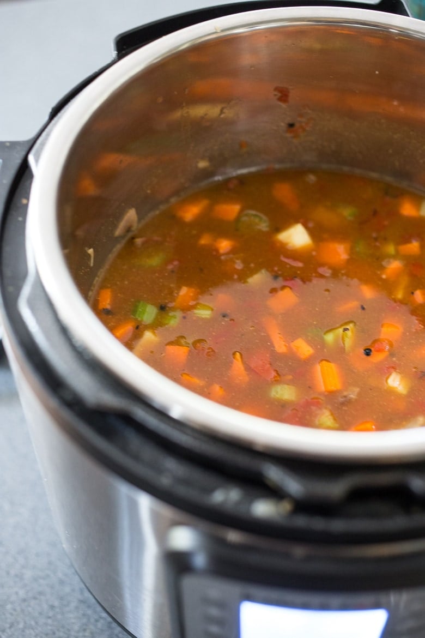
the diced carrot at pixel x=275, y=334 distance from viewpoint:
53cm
